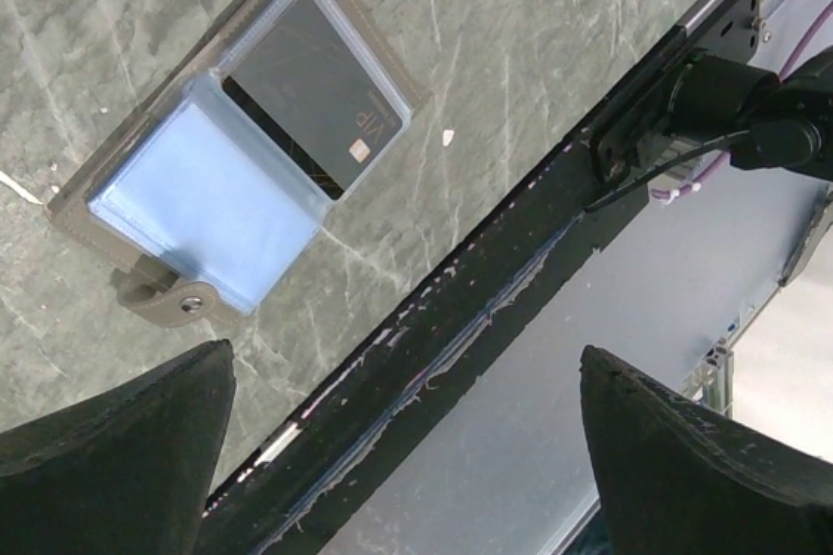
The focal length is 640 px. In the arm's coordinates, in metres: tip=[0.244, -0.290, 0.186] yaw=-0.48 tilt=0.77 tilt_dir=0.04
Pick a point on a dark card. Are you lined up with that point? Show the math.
Dark card: at (299, 85)
Spot straight below the gripper: (156, 164)
Error right in the image ≈ 0.066 m
Error up in the image ≈ 0.022 m
Image right, in the arm's axes = (cos(yaw), sin(yaw)) = (cos(-0.48), sin(-0.48)) = (0.887, -0.462)
Image up, in the arm's axes = (-sin(yaw), cos(yaw)) = (0.462, 0.887)
Move = error right × image right + error up × image up = 0.066 × (0.887, -0.462) + 0.022 × (0.462, 0.887) = (0.069, -0.011) m
New position = tip + move = (0.244, -0.290) + (0.069, -0.011) = (0.313, -0.301) m
Length of the move = √(0.069² + (-0.011)²) = 0.070 m
Lined up (within 0.02 m)? 0.070 ≥ 0.02, so no
